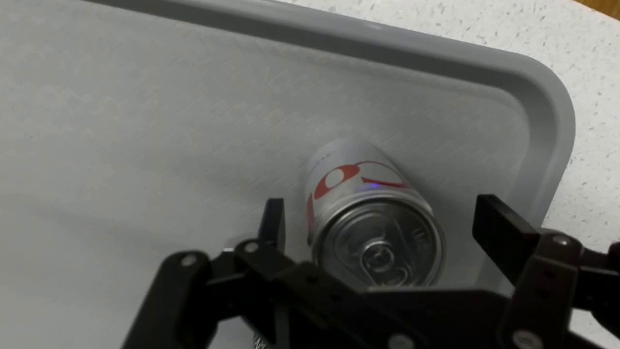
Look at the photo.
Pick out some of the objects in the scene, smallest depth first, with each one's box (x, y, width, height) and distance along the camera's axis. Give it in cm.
- white soda can: [305, 139, 140, 149]; 13.9 cm
- gray plastic tray: [0, 0, 574, 348]; 22.7 cm

